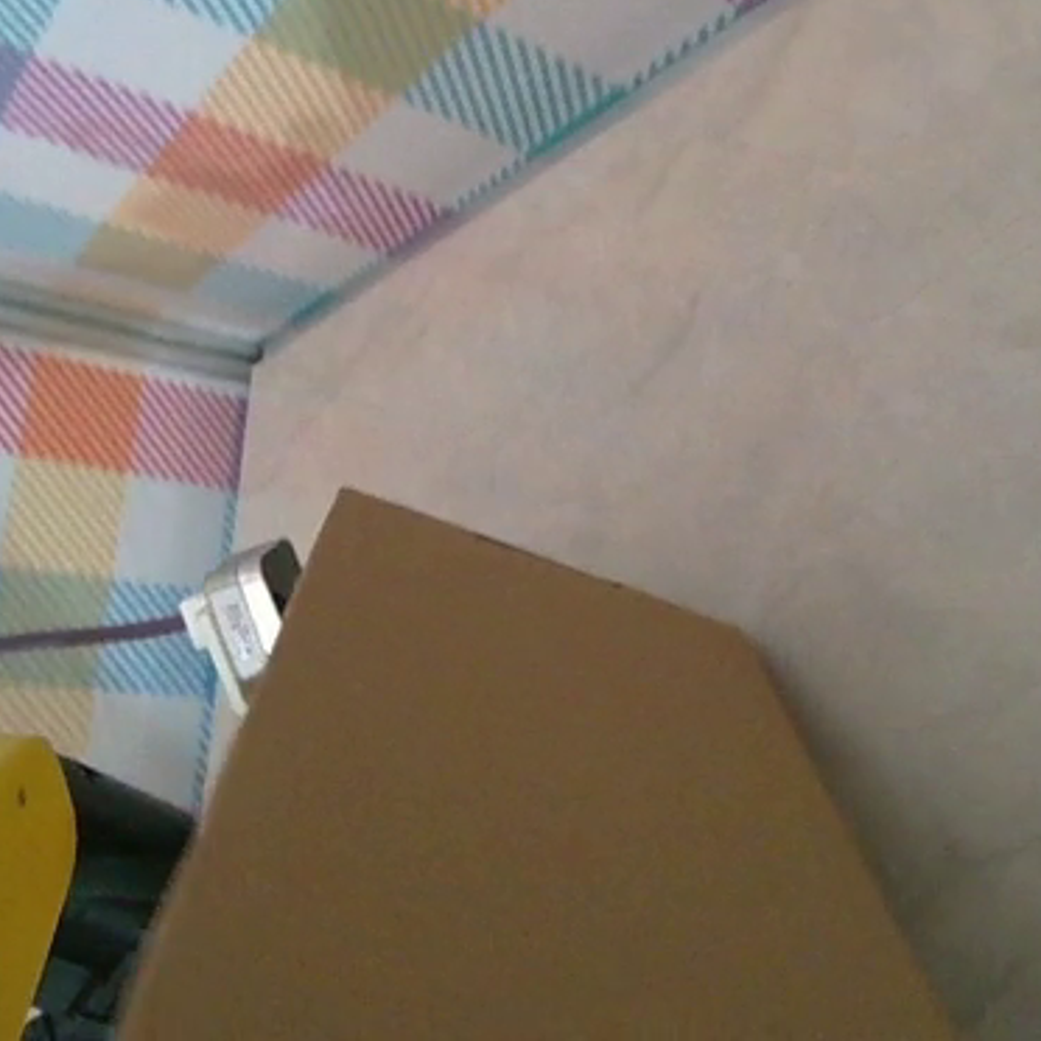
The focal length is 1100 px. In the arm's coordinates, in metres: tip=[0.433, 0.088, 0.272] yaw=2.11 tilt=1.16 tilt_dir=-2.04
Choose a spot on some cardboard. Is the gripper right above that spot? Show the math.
Cardboard: at (521, 804)
Spot straight below the gripper: right of the picture
Offset right in the picture ≈ -0.132 m
Offset up in the picture ≈ 0.007 m
Picture right, in the arm's axes = (cos(yaw), sin(yaw)) = (cos(2.11), sin(2.11)) = (-0.513, 0.858)
Picture up, in the arm's axes = (-sin(yaw), cos(yaw)) = (-0.858, -0.513)
Move = offset right * picture right + offset up * picture up = -0.132 * (-0.513, 0.858) + 0.007 * (-0.858, -0.513) = (0.062, -0.117) m
Target = tip + move = (0.433, 0.088) + (0.062, -0.117) = (0.495, -0.029) m
Length of the move = sqrt(0.062^2 + (-0.117)^2) = 0.132 m
Lined up (within 0.02 m)? 0.132 >= 0.02, so no
